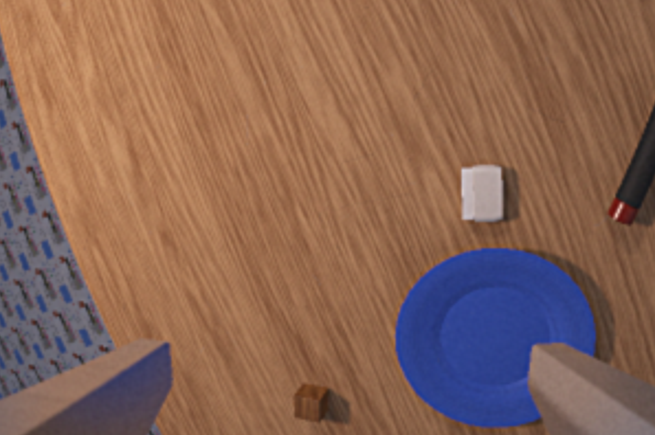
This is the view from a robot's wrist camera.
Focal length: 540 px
Per the wrist feed, pointing the jaws at the block @ <311, 403> needs a move down.
Straight-line range from the fingertips to the marker @ <653, 141>: 269 mm.
Right now, the plate @ <486, 332> is 274 mm from the gripper tips.
The spot at pixel <205, 172> sits 325 mm from the gripper's fingertips.
Aiming the tool tip at the plug @ <482, 194> without moving forward requires 85 mm to the right and 15 mm up.
